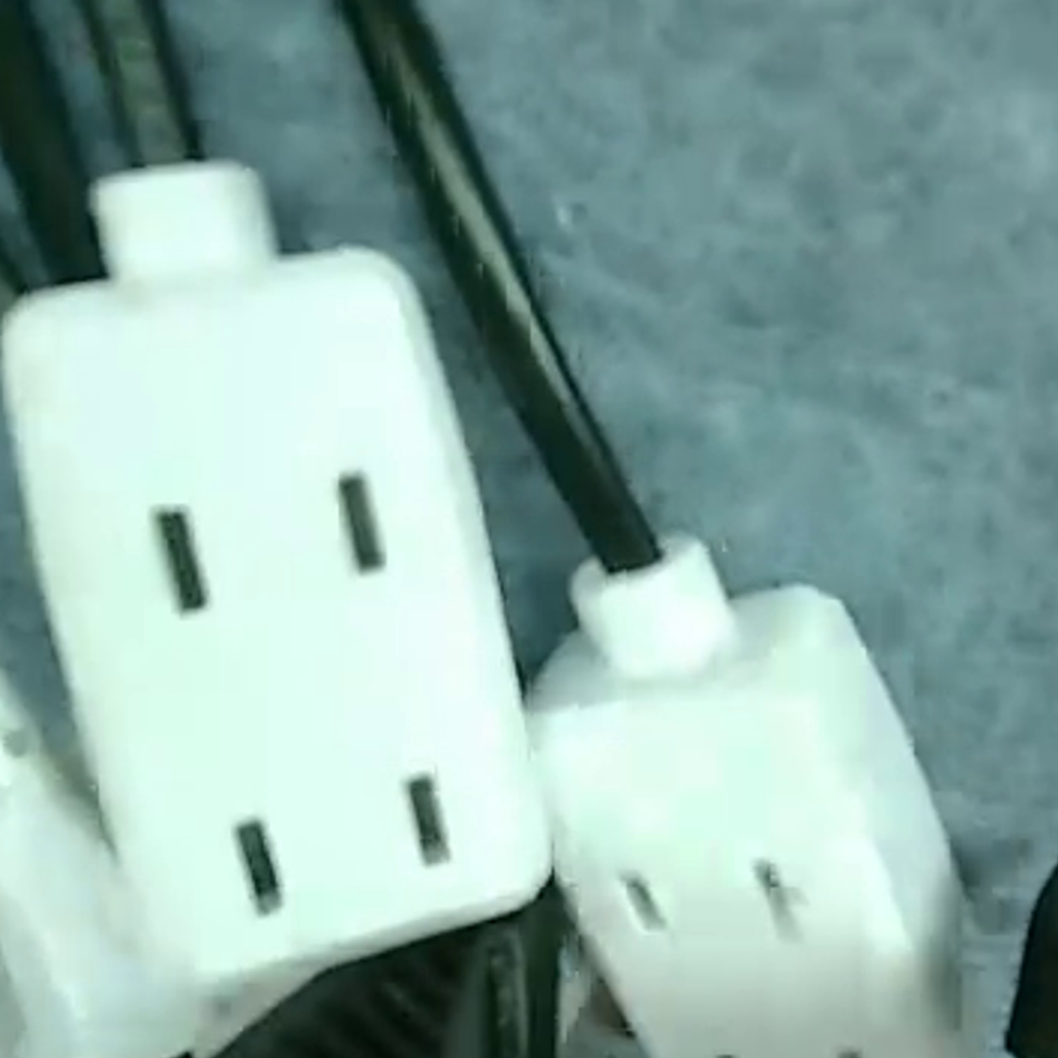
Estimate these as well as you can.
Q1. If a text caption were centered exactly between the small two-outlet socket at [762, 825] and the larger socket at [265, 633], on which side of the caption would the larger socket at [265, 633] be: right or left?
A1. left

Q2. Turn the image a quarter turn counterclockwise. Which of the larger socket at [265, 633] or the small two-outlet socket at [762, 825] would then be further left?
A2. the larger socket

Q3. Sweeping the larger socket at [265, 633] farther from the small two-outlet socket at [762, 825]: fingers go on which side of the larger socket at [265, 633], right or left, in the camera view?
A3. right

